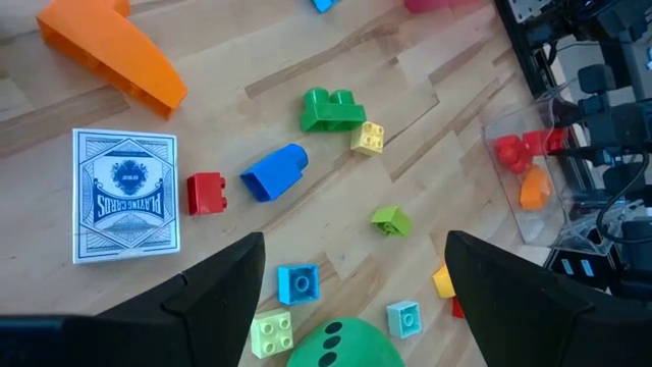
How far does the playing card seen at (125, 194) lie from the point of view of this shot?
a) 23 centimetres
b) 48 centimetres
a
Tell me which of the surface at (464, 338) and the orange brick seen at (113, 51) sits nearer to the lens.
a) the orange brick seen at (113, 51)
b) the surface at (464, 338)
a
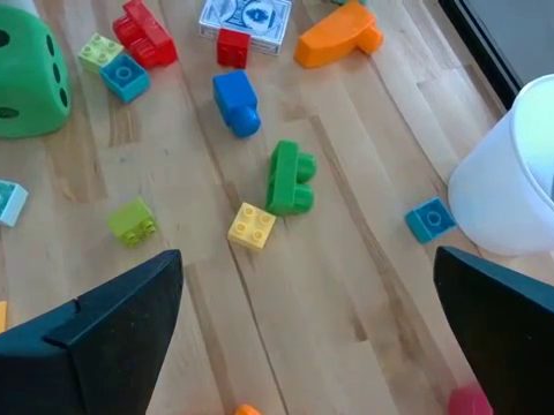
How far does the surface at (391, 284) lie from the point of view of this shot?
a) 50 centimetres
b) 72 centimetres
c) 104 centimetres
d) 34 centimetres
d
